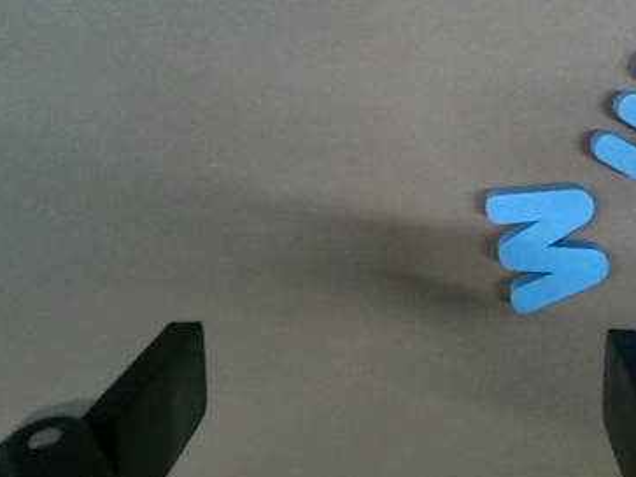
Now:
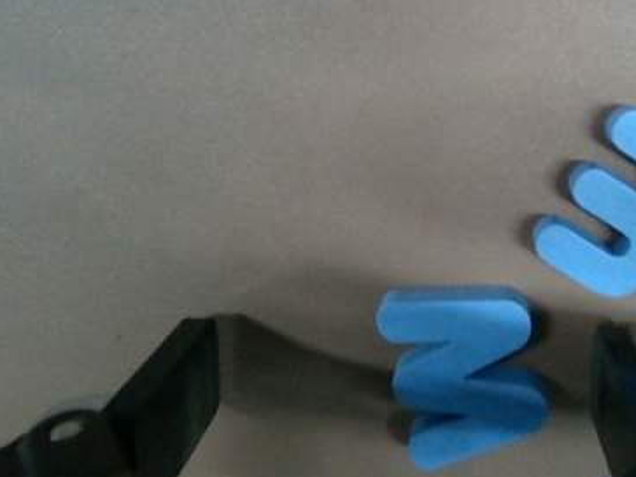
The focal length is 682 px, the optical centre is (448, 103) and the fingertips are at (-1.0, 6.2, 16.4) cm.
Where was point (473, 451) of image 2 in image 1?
[558, 297]
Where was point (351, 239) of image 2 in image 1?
[447, 158]
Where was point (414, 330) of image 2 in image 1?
[513, 214]
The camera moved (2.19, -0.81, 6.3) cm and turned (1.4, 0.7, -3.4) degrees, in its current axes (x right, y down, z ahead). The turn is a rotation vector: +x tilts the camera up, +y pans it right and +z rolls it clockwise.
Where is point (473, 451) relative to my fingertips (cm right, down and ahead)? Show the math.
Same point in image 1: (558, 297)
Lens distortion: small
Without the rotation = (558, 297) rotated by (-1.4, -0.7, 3.4) degrees = (538, 321)
Shift in y = 321 − 451 = -130 px
Pixels from centre = 321 − 103 = 218 px
Depth = (focal length × move down − pixels from centre × move ahead) / shift = (682 × (-0.81) − 218 × 6.3) / (-130) = (-552.42 − 1373.4) / (-130) = -1925.82 / (-130) = 14.8 cm
Right of the camera = (x − centre x) × depth / focal length = (473 − 448) × 14.8 / 682 = 0.5 cm
Down from the camera = (y − centre y) × depth / focal length = (451 − 103) × 14.8 / 682 = 7.6 cm
Offset = (right, down, depth) − fingertips = (0.5, 7.6, 14.8) − (-1.0, 6.2, 16.4) = (1.5, 1.4, -1.6) cm
If I closed now, would that point be between the fingertips? maybe
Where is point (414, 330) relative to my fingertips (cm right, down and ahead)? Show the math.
Same point in image 1: (513, 214)
Lens distortion: small
Without the rotation = (513, 214) rotated by (-1.4, -0.7, 3.4) degrees = (498, 234)
Shift in y = 234 − 330 = -96 px
Pixels from centre = 234 − 103 = 131 px
Depth = (focal length × move down − pixels from centre × move ahead) / shift = (682 × (-0.81) − 131 × 6.3) / (-96) = (-552.42 − 825.3) / (-96) = -1377.72 / (-96) = 14.4 cm
Right of the camera = (x − centre x) × depth / focal length = (414 − 448) × 14.4 / 682 = -0.7 cm
Down from the camera = (y − centre y) × depth / focal length = (330 − 103) × 14.4 / 682 = 4.8 cm
Offset = (right, down, depth) − fingertips = (-0.7, 4.8, 14.4) − (-1.0, 6.2, 16.4) = (0.3, -1.4, -2.0) cm
If I closed now, would that point be between the fingertips? maybe
